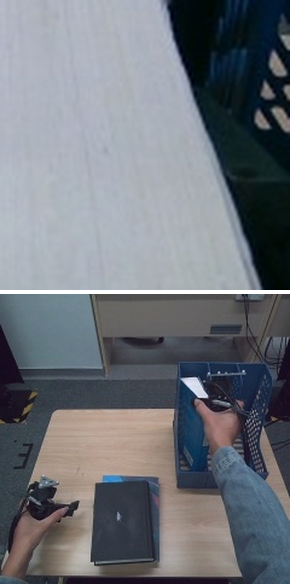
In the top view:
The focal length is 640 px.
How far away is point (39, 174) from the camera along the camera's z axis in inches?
3.03

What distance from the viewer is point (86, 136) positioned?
8.1 cm

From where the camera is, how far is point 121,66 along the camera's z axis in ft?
0.29

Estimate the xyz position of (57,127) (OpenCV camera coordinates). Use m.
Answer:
(-0.011, -0.002, 0.081)

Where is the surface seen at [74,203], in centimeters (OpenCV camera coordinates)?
(-0.8, 0.7, 7.6)

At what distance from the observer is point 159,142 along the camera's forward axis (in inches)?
3.25

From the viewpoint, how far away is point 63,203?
0.07 m

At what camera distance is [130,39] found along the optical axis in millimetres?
91

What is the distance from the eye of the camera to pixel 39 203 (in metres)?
0.07

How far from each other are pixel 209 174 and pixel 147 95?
0.01m

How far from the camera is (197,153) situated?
83 mm

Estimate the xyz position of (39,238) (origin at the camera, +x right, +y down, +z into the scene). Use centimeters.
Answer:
(-1.2, 1.1, 7.2)

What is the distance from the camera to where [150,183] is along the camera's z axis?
7.9 centimetres
